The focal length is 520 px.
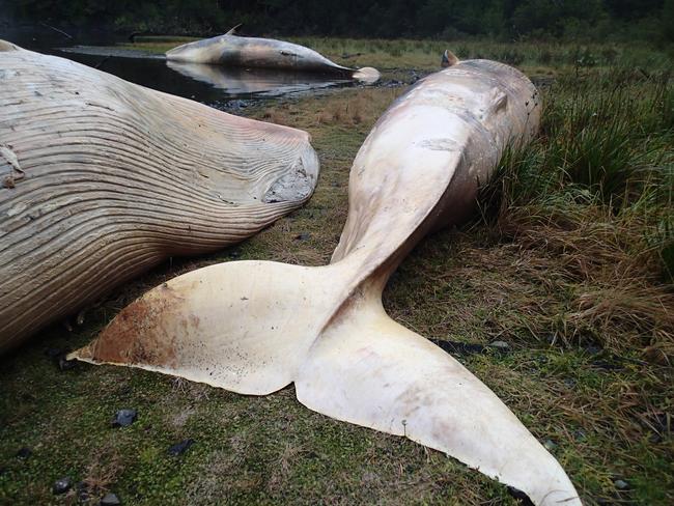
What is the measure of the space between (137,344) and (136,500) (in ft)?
2.12

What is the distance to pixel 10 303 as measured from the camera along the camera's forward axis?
231 cm

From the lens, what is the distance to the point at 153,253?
3072mm

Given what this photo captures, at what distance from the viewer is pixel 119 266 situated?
9.34 ft

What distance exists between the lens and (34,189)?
96.8 inches

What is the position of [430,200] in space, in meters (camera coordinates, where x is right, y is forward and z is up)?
(0.50, 2.81, 0.28)

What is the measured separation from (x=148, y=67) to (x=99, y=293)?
11.7 metres

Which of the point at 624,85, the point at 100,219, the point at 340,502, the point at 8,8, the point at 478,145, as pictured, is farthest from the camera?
the point at 8,8

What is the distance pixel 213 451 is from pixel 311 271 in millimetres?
840

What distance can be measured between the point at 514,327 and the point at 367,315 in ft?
2.97

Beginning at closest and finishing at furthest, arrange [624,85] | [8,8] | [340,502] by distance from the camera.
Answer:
[340,502]
[624,85]
[8,8]

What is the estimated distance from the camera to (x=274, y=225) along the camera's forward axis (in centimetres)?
390

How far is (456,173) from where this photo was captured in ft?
9.93

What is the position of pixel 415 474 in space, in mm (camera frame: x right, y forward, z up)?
(276, 1847, -781)

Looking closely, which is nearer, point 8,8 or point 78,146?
point 78,146

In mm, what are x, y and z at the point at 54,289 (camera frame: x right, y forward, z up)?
(-1343, 2488, -175)

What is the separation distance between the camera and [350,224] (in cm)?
312

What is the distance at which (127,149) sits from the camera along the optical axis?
9.93ft

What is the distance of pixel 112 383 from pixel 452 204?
2088 mm

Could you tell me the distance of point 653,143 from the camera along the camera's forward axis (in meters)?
4.12

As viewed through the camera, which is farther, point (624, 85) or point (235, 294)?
point (624, 85)

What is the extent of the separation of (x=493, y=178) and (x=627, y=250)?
3.04 feet

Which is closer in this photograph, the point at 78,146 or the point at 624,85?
the point at 78,146
